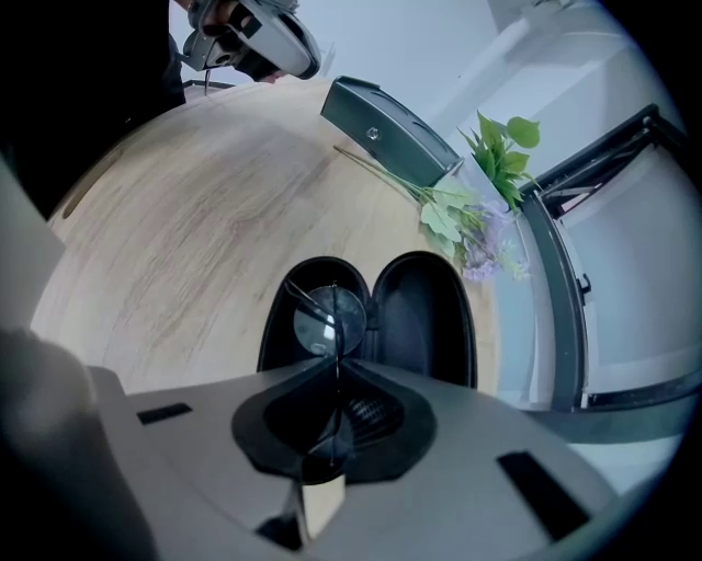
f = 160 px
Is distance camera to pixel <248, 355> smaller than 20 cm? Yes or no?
Yes
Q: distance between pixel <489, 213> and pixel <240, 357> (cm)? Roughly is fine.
Looks like 30 cm.
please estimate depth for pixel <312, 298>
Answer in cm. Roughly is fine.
I'd estimate 13 cm.
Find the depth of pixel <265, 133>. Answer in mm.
173 mm or so.
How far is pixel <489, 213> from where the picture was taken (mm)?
I'd estimate 161 mm.
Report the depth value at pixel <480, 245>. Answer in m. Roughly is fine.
Roughly 0.20 m.
